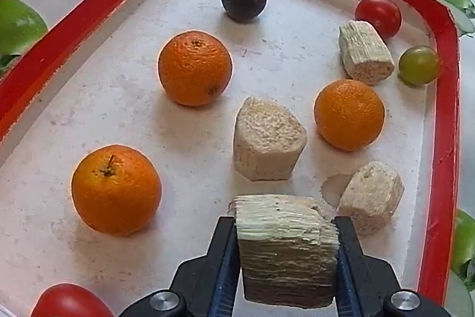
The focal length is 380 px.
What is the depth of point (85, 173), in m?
0.127
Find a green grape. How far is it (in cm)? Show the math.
Pixel: (418, 64)
Endpoints: (419, 46), (419, 85)
Span in pixels = 85 − 46 = 39 px
Real span ≈ 2.5 cm
Distance from the camera = focal length × real span ÷ span in pixels = 380 × 2.5 ÷ 39 = 24.4 cm
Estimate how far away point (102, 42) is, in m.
0.199
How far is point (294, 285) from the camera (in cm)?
10.0
